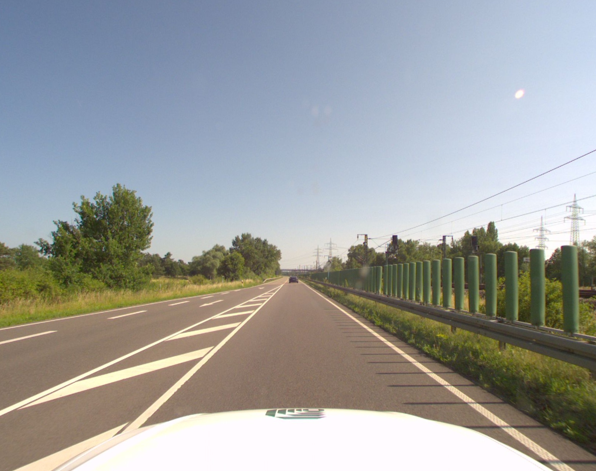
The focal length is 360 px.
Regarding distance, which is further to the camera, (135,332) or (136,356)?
(135,332)

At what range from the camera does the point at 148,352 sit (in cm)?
702

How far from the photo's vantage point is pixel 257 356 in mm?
6596

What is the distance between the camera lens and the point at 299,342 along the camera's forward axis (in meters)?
8.02

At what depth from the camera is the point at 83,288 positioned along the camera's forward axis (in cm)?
2017

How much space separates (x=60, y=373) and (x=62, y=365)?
52cm

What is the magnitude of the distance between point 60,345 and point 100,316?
6.50 m

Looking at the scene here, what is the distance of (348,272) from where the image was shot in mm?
24257

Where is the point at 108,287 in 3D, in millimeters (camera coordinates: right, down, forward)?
(-13794, 3773, 25664)

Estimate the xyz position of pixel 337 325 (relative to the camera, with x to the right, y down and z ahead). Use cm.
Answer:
(118, 265, 1040)

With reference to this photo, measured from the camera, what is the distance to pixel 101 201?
77.9 feet

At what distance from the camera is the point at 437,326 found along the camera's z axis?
914 centimetres

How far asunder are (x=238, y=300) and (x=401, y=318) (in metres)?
12.8

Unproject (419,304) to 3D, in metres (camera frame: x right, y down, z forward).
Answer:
(3.29, 1.86, 9.63)

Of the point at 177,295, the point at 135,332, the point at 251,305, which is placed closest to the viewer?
the point at 135,332

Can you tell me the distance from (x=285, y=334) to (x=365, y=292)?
8698 mm

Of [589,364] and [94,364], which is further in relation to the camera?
[94,364]

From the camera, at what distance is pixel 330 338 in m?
8.30

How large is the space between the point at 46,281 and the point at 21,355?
13.0m

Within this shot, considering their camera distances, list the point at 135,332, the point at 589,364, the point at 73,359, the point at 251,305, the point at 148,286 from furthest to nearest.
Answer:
the point at 148,286 > the point at 251,305 > the point at 135,332 > the point at 73,359 > the point at 589,364

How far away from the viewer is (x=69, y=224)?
22111 mm

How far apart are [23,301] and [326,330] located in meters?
15.0

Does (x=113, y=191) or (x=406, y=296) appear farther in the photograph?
(x=113, y=191)
